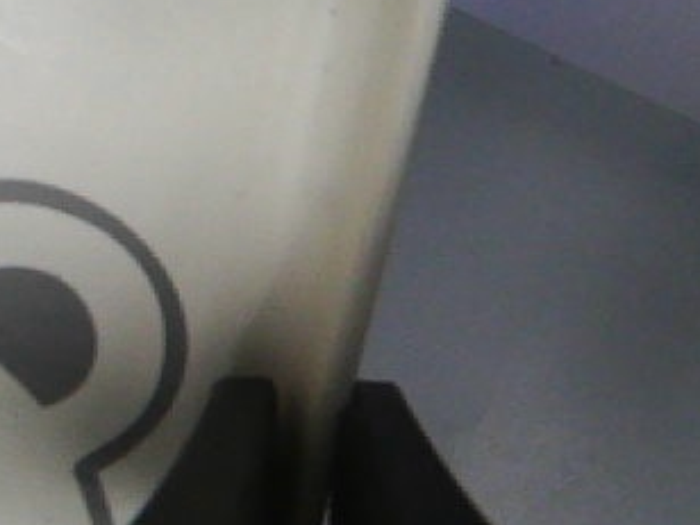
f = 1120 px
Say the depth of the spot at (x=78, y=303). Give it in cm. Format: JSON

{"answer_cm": 12.9}

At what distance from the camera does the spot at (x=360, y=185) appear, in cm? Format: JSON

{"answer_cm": 12.5}

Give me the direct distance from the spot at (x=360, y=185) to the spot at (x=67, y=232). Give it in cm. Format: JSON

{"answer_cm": 3.4}

